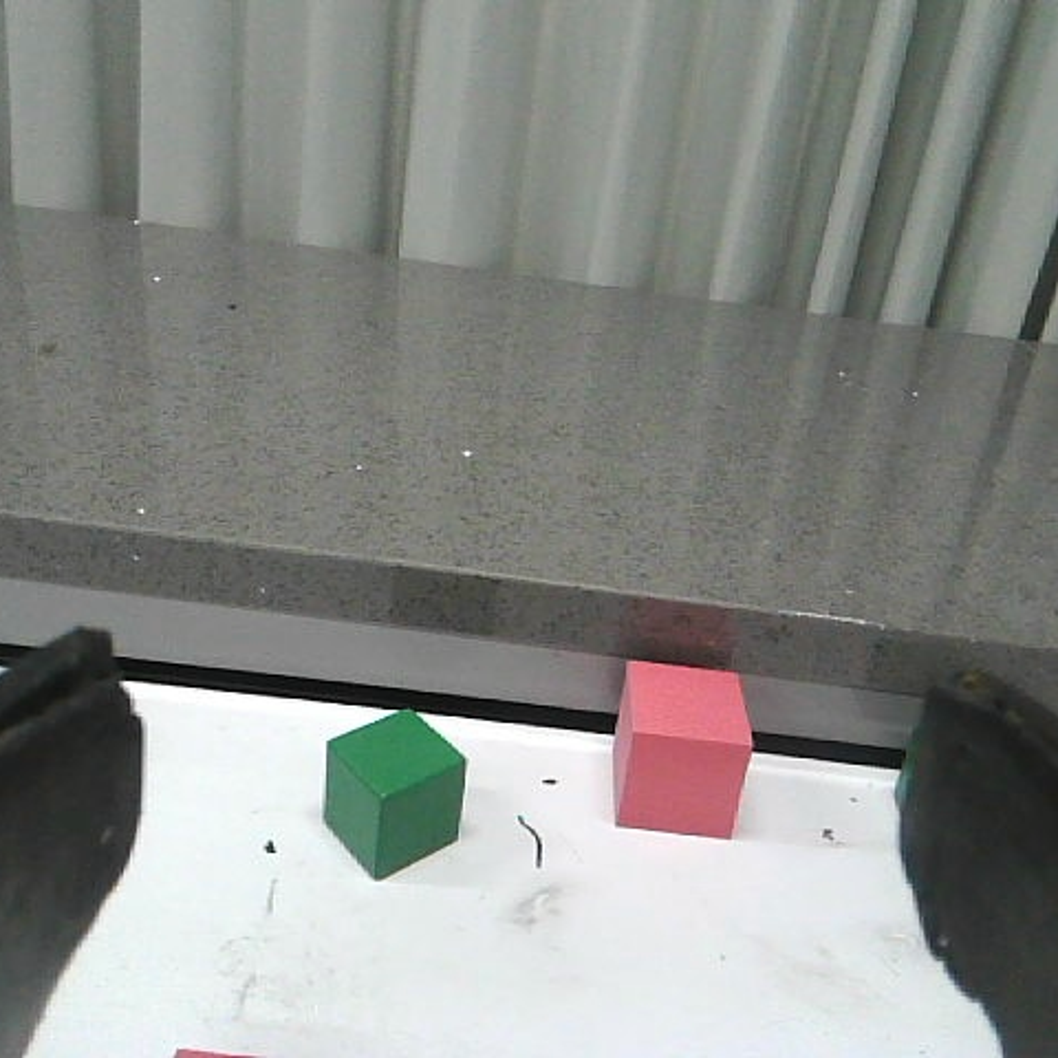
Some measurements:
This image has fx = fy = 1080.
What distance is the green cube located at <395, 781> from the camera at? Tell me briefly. Roughly 487 millimeters.
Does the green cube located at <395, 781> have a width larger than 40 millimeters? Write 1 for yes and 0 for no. 1
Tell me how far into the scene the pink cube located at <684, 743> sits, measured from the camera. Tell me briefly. About 524 millimeters from the camera.
